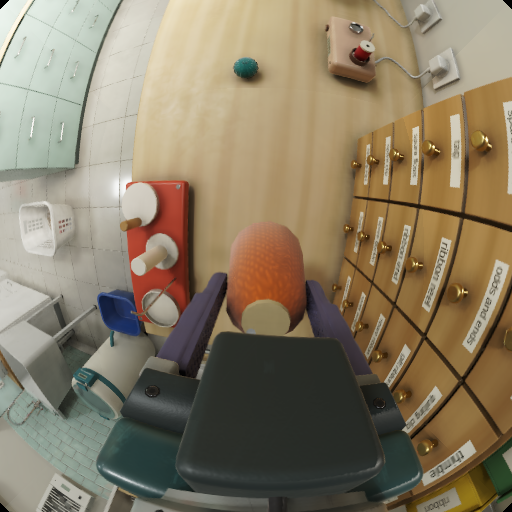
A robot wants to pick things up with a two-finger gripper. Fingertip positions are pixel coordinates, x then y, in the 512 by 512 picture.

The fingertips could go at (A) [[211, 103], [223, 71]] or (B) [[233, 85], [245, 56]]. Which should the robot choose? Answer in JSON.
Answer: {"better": "B", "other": "misses"}

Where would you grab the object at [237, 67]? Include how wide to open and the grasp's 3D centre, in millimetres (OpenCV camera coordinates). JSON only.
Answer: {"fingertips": [[229, 74], [263, 69]], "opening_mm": 66, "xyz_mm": [-18, -347, 299]}

